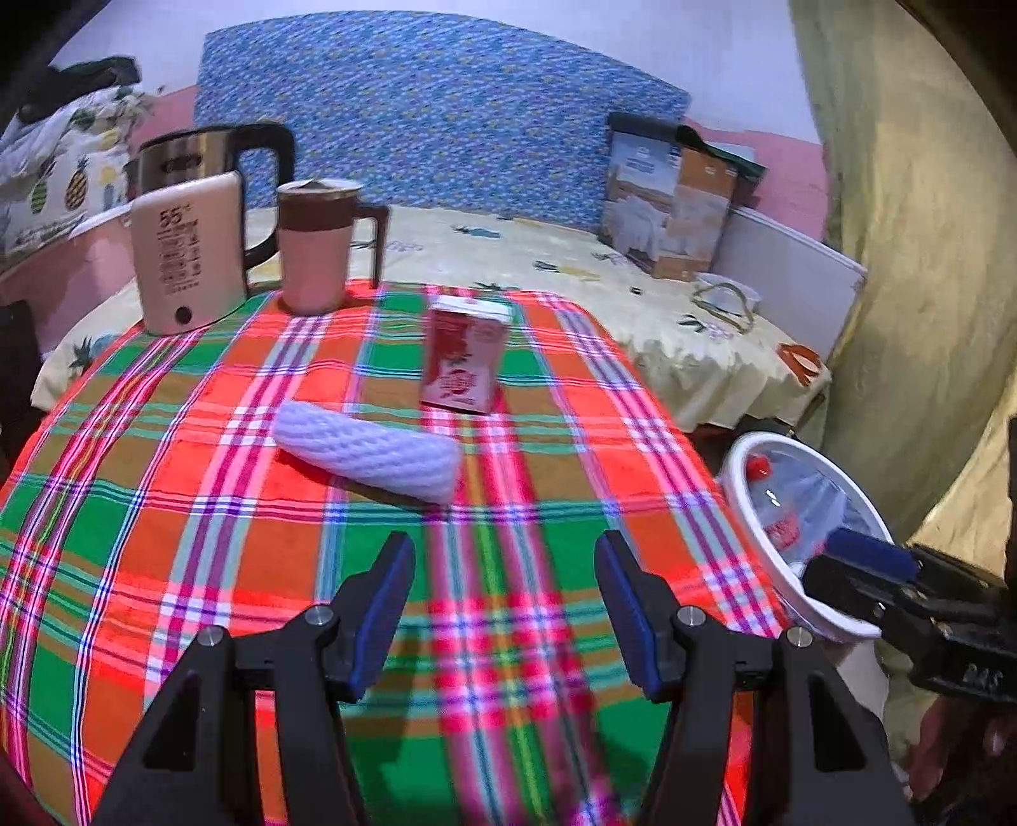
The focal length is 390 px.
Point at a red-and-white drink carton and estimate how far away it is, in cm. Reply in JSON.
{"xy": [463, 356], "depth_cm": 25.8}
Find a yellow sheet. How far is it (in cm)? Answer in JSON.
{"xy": [572, 267], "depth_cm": 98.8}
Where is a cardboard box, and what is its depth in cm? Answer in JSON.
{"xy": [668, 197], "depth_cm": 102.1}
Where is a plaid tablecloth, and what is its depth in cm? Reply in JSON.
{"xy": [190, 541], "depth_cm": 15.1}
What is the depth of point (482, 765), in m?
0.112
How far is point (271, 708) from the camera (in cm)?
10.8
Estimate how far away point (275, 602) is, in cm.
14.5
